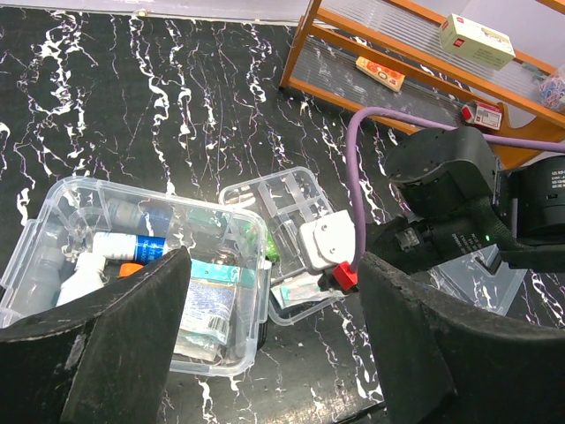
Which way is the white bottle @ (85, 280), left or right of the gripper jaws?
left
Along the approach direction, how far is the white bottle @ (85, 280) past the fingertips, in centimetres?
10.3 cm
